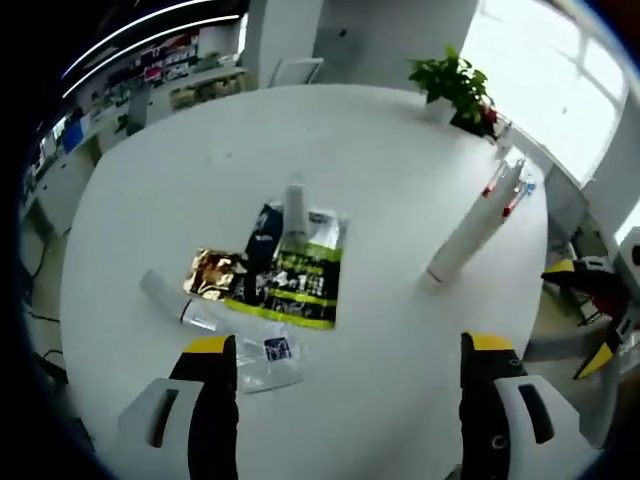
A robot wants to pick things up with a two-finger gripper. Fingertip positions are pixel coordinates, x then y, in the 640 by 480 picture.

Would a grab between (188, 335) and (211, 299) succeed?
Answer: Yes

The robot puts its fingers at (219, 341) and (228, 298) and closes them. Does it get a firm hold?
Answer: No

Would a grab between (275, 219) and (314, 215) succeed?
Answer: Yes

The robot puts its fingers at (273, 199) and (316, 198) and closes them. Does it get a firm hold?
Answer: Yes

